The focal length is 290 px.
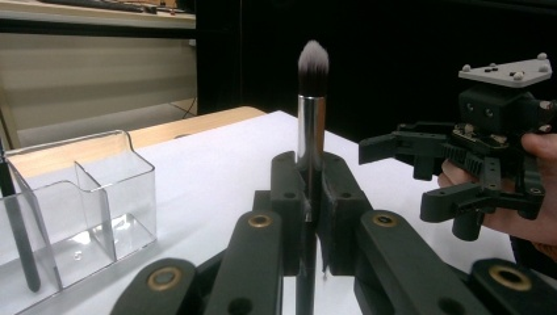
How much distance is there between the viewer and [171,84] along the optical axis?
1.717 meters

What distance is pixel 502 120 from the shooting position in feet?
0.749

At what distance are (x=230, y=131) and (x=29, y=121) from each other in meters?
1.202

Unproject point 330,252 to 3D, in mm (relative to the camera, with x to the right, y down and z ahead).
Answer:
(15, 27, 81)

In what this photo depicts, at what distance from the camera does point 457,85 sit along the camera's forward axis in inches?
36.74

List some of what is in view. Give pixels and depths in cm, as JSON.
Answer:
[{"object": "brush", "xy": [310, 125], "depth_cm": 8.5}]

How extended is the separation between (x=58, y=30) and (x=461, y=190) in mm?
1110

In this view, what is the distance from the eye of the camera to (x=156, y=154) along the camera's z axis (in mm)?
430

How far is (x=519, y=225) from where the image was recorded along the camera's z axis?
0.878 feet

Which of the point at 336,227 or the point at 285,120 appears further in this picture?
the point at 285,120

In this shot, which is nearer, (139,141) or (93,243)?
(93,243)

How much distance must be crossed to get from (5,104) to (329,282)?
146.2 centimetres

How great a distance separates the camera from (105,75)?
1395mm

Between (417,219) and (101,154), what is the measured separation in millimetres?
388

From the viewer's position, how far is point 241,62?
1505 millimetres

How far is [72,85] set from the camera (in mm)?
1295

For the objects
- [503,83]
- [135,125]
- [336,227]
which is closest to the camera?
[336,227]

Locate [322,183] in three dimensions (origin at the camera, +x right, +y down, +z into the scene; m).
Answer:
(0.013, 0.008, 0.089)
